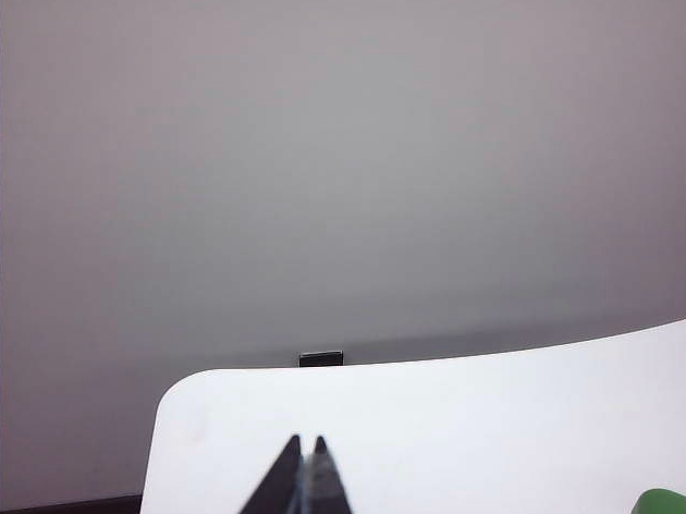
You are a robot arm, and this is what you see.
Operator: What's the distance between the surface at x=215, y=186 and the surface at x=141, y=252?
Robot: 168 mm
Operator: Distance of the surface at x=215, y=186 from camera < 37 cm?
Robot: Nope
